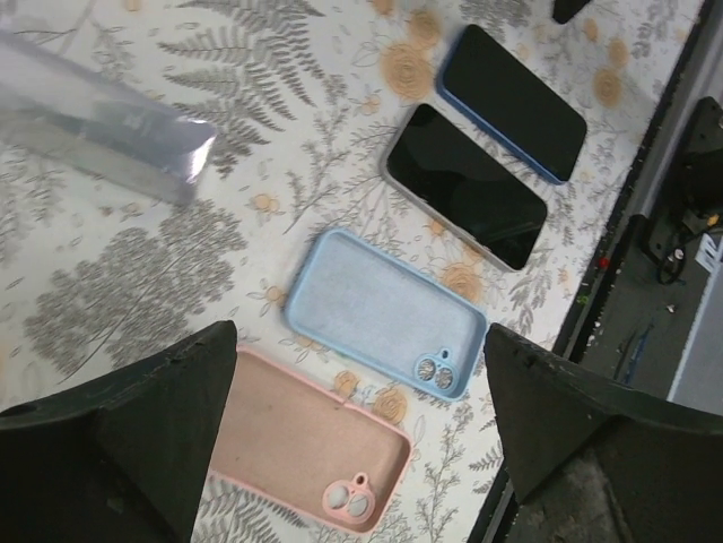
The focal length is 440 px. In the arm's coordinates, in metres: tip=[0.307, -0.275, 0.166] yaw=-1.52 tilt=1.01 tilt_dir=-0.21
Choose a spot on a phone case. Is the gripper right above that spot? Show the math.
Phone case: at (357, 300)
Spot straight below the gripper: (271, 323)
Gap right in the image ≈ 0.060 m
Gap up in the image ≈ 0.017 m
Image right, in the arm's axes = (cos(yaw), sin(yaw)) = (cos(-1.52), sin(-1.52)) = (0.051, -0.999)
Image up, in the arm's axes = (-sin(yaw), cos(yaw)) = (0.999, 0.051)
Move = gap right * image right + gap up * image up = 0.060 * (0.051, -0.999) + 0.017 * (0.999, 0.051) = (0.020, -0.059) m
Target = tip + move = (0.307, -0.275) + (0.020, -0.059) = (0.327, -0.334) m
Length of the move = sqrt(0.020^2 + (-0.059)^2) = 0.062 m
Lined up (within 0.02 m)? 0.062 >= 0.02, so no
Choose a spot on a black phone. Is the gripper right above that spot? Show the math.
Black phone: at (435, 163)
Spot straight below the gripper: (271, 323)
Gap right in the image ≈ 0.116 m
Gap up in the image ≈ 0.121 m
Image right, in the arm's axes = (cos(yaw), sin(yaw)) = (cos(-1.52), sin(-1.52)) = (0.051, -0.999)
Image up, in the arm's axes = (-sin(yaw), cos(yaw)) = (0.999, 0.051)
Move = gap right * image right + gap up * image up = 0.116 * (0.051, -0.999) + 0.121 * (0.999, 0.051) = (0.127, -0.110) m
Target = tip + move = (0.307, -0.275) + (0.127, -0.110) = (0.434, -0.385) m
Length of the move = sqrt(0.127^2 + (-0.110)^2) = 0.168 m
Lined up (within 0.02 m)? 0.168 >= 0.02, so no
